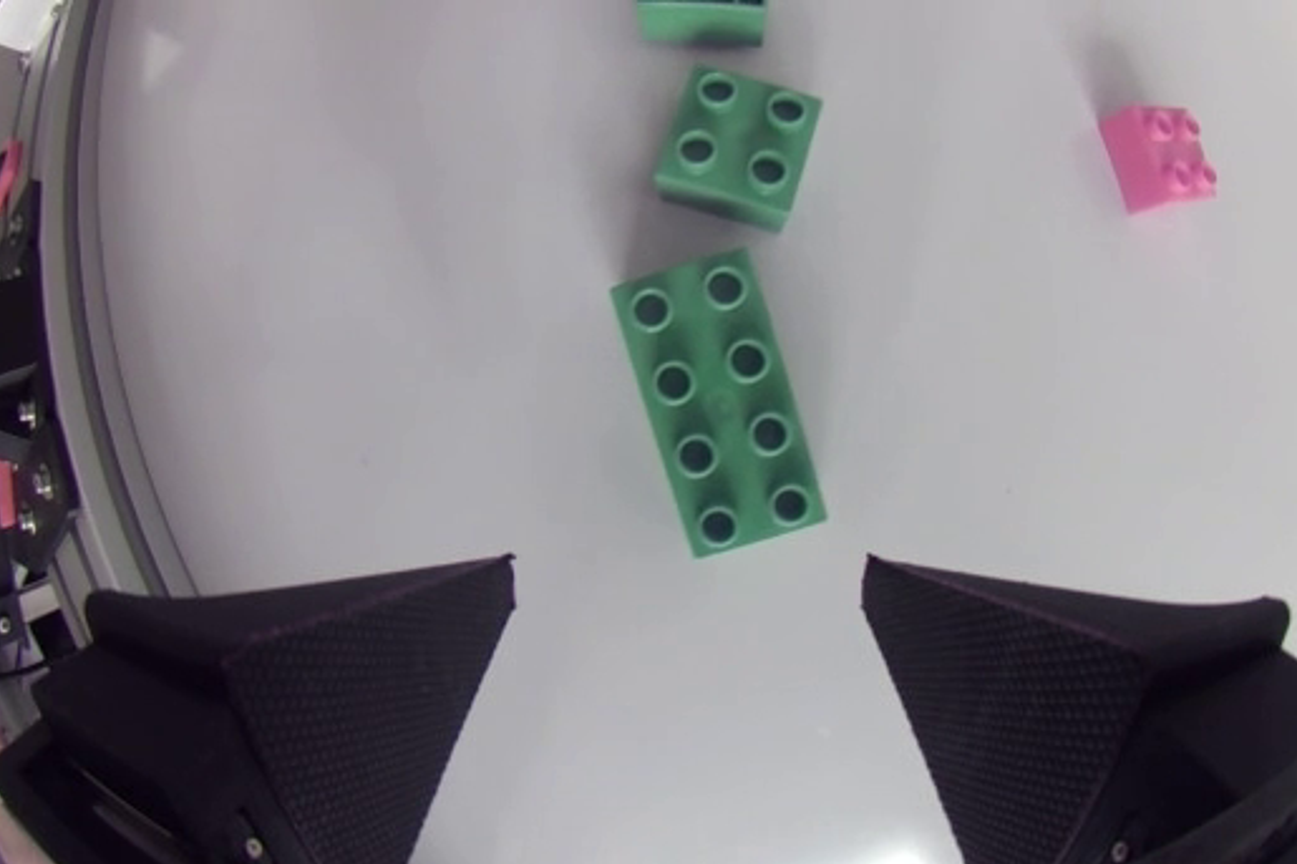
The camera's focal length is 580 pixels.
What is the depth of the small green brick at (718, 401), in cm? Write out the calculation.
Actual size ≈ 6.1 cm
Edge pixels: (679, 269), (761, 541)
Size in the image = √((761 - 679)² + (541 - 269)²) = 284 px
Distance from the camera = focal length · actual size / size in the image = 580 · 6.1 / 284 = 12.5 cm
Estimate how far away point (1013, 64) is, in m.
0.129
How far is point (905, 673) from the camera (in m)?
0.094
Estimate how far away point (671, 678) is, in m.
0.149
